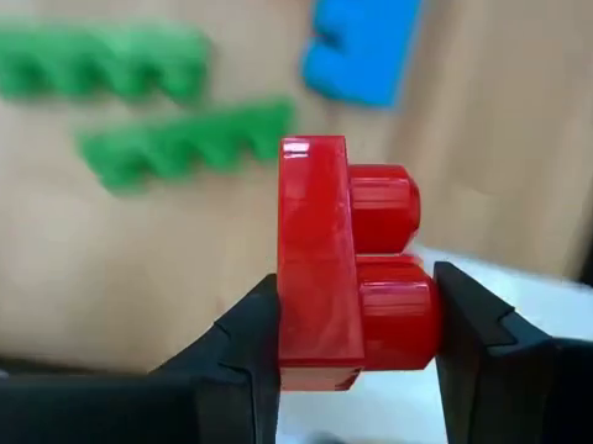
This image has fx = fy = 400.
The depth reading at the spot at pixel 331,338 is 8.4 centimetres.
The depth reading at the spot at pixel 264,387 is 7.0 centimetres.
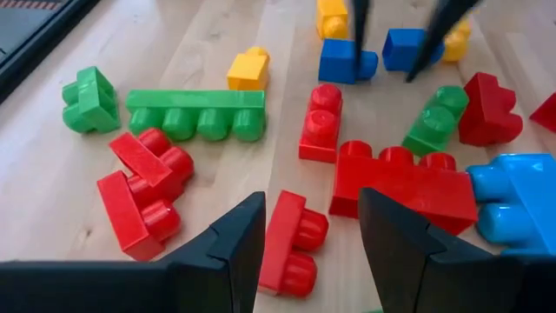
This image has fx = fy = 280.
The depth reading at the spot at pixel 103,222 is 22.0 centimetres.
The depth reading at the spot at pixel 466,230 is 20.6 centimetres.
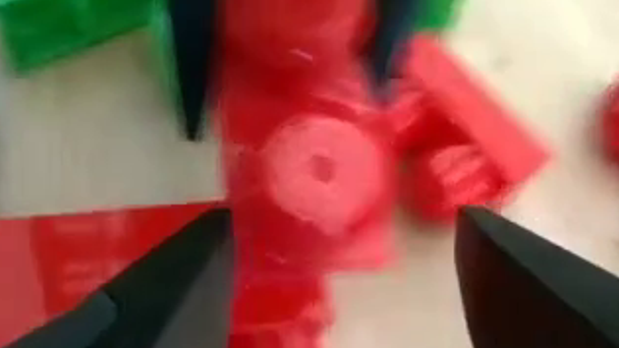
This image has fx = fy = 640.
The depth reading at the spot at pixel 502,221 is 10.1 centimetres.
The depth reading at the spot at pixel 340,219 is 10.2 centimetres.
